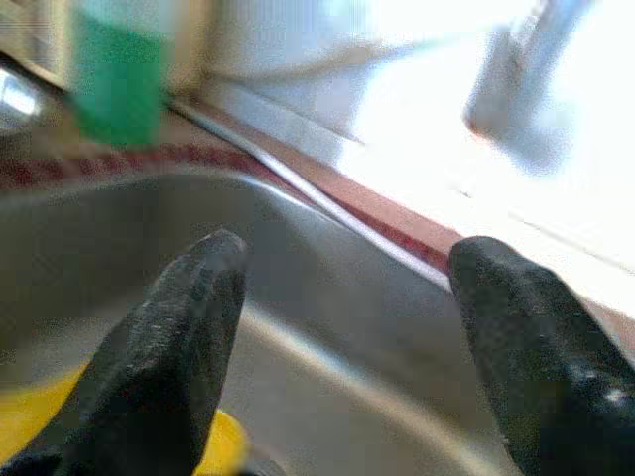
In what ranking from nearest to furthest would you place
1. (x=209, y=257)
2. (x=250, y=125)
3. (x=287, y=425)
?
1. (x=209, y=257)
2. (x=287, y=425)
3. (x=250, y=125)

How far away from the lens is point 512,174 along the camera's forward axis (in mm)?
350

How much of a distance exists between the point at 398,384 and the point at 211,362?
0.307 meters

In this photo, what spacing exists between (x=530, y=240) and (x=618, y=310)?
9.4 centimetres

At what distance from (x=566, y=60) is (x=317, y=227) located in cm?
23.6

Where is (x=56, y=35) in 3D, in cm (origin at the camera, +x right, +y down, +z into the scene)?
(-18.8, -14.1, 28.2)

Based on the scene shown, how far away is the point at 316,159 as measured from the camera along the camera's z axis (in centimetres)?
42.1

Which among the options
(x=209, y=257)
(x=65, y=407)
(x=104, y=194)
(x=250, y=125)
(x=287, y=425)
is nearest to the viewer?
(x=65, y=407)

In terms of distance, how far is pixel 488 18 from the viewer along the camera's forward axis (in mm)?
319

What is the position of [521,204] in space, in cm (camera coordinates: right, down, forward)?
(18.1, -2.5, 35.4)

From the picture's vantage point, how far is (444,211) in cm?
38.3

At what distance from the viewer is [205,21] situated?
0.414m

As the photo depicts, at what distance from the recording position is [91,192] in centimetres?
26.9

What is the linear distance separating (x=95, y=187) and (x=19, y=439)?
6.02 inches

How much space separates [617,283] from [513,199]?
0.112 metres

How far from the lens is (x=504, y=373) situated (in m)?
0.074

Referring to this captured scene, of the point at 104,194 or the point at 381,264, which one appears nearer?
the point at 104,194

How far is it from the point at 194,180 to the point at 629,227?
0.365 metres

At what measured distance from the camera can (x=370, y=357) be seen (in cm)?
35.1

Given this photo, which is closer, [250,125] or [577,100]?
[577,100]

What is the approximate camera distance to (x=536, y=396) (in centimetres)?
6.5

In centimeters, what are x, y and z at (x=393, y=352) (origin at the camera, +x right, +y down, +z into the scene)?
(6.4, 10.3, 34.0)

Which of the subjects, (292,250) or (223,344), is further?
(292,250)
